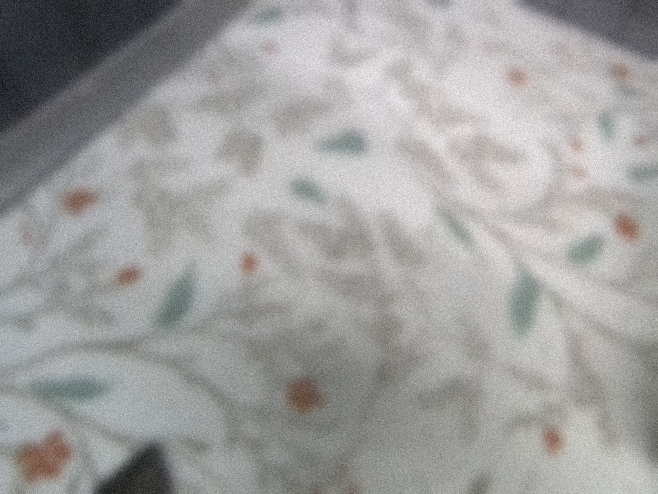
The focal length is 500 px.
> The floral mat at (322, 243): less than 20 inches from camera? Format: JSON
{"value": true}
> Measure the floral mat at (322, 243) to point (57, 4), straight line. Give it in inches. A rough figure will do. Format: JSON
{"value_in": 9}
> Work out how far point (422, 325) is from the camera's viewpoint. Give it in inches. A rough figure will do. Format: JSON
{"value_in": 9}
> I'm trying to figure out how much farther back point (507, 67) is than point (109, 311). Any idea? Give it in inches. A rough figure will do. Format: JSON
{"value_in": 4}
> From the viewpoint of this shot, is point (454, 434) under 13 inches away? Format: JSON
{"value": true}
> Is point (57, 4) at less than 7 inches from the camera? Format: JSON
{"value": false}
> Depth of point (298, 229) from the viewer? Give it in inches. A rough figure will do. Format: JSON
{"value_in": 10}
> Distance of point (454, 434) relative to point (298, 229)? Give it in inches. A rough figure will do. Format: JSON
{"value_in": 5}
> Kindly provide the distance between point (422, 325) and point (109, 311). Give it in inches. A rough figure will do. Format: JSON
{"value_in": 5}
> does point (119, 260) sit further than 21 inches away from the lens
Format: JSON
{"value": false}
